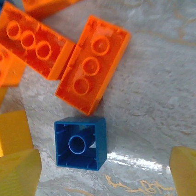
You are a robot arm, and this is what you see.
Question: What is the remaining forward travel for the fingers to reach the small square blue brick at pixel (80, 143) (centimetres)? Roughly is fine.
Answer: about 3 centimetres

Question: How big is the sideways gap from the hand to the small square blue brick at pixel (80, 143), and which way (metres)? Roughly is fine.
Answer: left 0.02 metres

